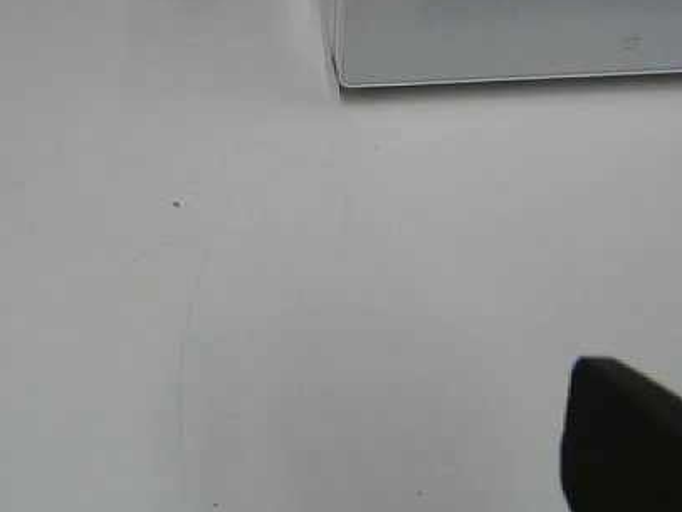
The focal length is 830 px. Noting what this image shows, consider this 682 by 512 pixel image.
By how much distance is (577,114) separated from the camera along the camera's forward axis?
1.798 feet

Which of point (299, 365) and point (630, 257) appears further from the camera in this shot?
point (630, 257)

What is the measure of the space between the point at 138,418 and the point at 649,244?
293 millimetres

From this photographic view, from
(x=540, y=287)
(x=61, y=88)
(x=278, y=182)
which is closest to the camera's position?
(x=540, y=287)

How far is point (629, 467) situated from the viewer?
10.8 centimetres

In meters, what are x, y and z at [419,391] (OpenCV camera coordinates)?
(0.038, 0.067, 0.415)

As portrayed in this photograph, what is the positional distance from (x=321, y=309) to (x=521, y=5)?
0.219 metres

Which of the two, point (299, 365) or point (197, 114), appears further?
point (197, 114)

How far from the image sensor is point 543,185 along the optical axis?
50.7cm

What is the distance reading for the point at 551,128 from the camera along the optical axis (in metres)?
0.540

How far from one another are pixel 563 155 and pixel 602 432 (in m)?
0.432

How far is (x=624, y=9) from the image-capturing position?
0.511 metres

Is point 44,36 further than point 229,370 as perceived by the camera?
Yes

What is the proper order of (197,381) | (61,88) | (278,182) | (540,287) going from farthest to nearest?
(61,88) → (278,182) → (540,287) → (197,381)

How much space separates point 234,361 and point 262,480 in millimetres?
66

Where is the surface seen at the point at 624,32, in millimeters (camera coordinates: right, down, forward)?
(171, -136, 525)

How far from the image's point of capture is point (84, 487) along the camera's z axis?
14.73 inches

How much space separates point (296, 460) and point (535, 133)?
268mm

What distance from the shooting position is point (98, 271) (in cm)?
45.5

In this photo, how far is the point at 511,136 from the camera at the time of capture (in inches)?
21.06

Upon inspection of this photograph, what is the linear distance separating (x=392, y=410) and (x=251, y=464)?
7.3 cm

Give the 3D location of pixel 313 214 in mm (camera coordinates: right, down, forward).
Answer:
(-16, -25, 490)

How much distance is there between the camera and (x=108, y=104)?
1.800 ft
